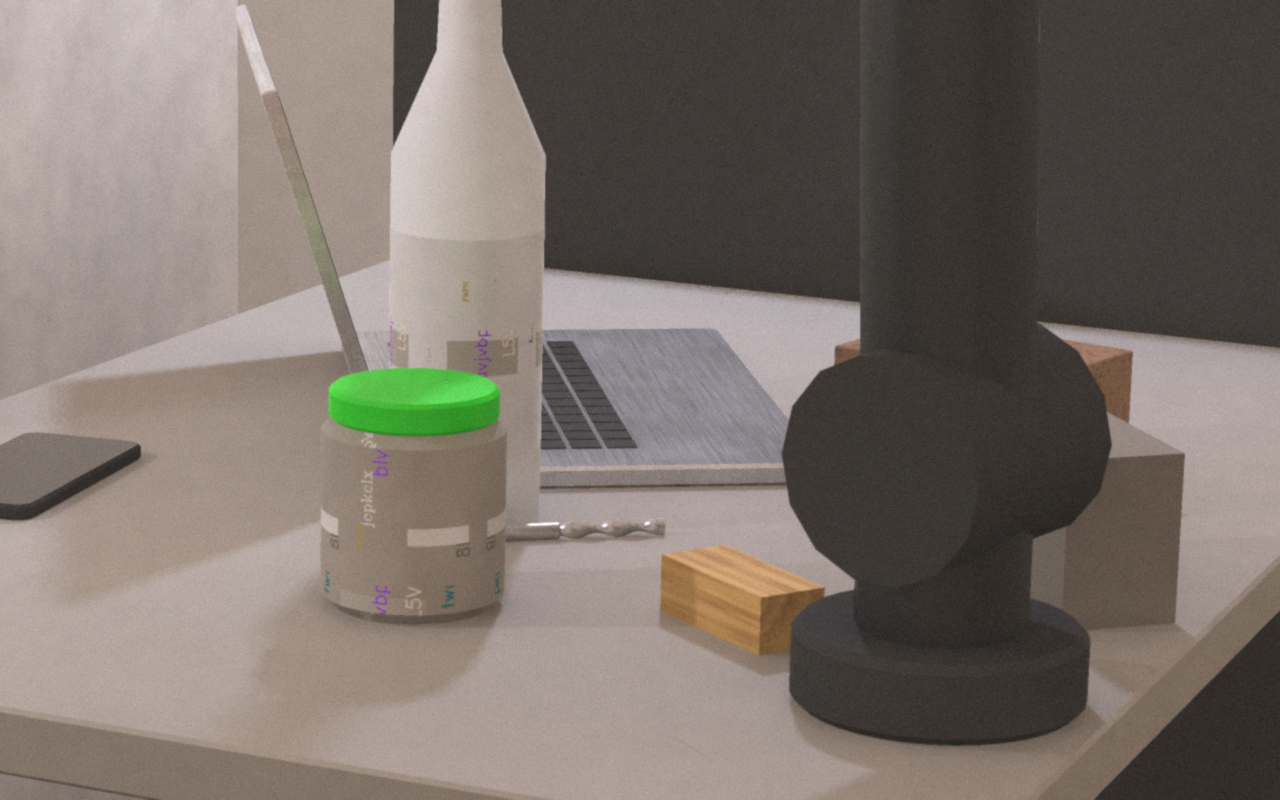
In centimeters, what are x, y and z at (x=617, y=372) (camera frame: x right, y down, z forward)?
(-1.3, -1.6, 214.8)

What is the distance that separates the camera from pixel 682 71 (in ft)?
8.002

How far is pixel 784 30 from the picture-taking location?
2.404 meters

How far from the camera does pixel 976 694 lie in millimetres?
1528

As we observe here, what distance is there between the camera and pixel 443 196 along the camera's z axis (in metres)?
1.794

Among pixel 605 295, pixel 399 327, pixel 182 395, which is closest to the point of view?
pixel 399 327

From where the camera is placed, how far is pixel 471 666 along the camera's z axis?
162.7 centimetres

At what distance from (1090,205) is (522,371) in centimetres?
63.1

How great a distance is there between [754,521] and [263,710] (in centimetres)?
39.0

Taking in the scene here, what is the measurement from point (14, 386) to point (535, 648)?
2.666 feet

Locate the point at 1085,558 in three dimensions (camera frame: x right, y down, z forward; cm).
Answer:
(20.4, 7.2, 169.5)

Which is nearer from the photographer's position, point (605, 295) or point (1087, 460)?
point (1087, 460)

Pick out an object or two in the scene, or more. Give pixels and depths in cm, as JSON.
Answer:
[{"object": "jar", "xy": [413, 496], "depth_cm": 166.8}]

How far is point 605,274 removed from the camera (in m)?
2.491

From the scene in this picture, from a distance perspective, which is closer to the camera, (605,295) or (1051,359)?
(1051,359)

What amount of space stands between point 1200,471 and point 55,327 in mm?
803

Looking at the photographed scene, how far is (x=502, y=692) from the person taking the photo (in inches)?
62.68

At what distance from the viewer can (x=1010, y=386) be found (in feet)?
5.033
